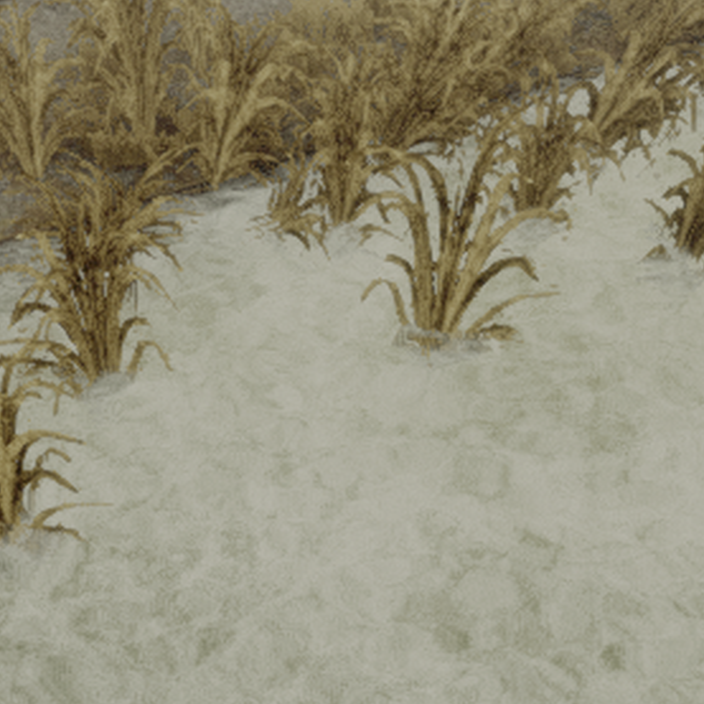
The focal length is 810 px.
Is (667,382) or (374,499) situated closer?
(374,499)

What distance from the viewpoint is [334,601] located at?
170 inches

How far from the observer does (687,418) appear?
5398mm

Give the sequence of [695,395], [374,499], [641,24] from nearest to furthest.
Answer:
[374,499], [695,395], [641,24]

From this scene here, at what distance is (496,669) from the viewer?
415 cm

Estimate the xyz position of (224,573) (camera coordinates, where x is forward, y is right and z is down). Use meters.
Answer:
(4.36, -0.70, 1.19)

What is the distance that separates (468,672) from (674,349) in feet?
9.41

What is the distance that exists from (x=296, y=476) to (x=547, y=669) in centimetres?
171

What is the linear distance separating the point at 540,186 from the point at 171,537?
11.4ft

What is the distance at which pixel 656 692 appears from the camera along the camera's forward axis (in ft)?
13.6

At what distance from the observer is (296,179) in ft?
17.1

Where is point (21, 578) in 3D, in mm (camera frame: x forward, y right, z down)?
(4214, -1768, 1201)

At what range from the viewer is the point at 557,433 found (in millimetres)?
5243

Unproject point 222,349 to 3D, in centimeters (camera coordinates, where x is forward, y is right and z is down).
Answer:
(556, -92, -2)

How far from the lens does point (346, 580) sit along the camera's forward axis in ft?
14.5

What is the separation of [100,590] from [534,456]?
2671 millimetres

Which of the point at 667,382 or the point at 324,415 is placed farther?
the point at 667,382

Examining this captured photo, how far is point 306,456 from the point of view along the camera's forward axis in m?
4.98

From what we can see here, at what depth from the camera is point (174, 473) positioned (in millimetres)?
4786

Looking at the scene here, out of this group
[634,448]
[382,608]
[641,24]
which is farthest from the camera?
[641,24]

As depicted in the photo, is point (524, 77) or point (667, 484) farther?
point (524, 77)

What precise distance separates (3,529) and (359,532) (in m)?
1.91

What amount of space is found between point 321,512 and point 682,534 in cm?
205
